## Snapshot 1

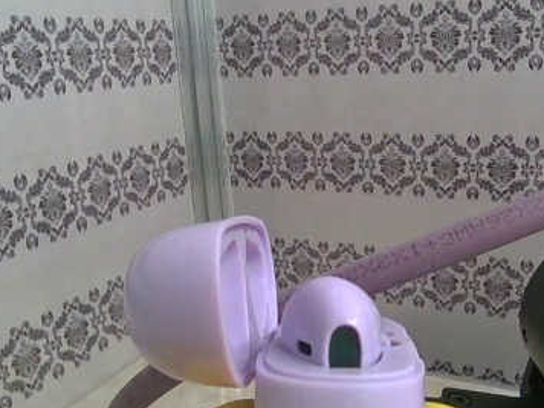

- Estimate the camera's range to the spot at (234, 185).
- Around 77.2 centimetres.
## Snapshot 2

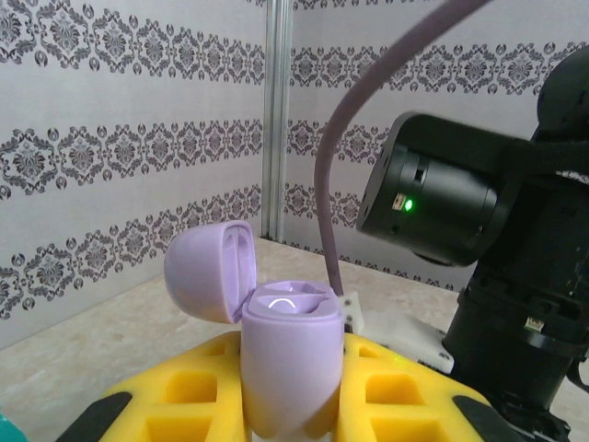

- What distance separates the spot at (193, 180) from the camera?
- Around 60.9 centimetres.
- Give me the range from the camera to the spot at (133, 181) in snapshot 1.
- Around 68.1 centimetres.
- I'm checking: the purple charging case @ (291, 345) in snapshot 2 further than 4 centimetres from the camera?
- Yes.
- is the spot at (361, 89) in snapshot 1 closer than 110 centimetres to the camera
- Yes.
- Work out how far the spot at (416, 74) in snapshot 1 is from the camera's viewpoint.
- Around 62.2 centimetres.
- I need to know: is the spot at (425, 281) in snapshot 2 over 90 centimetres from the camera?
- No.
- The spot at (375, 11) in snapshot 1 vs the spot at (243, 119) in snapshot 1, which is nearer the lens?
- The spot at (375, 11) in snapshot 1.
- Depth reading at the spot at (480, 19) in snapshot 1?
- Around 57.6 centimetres.
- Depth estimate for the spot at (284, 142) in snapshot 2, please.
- Around 76.0 centimetres.
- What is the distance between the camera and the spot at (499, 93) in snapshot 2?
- Around 54.8 centimetres.
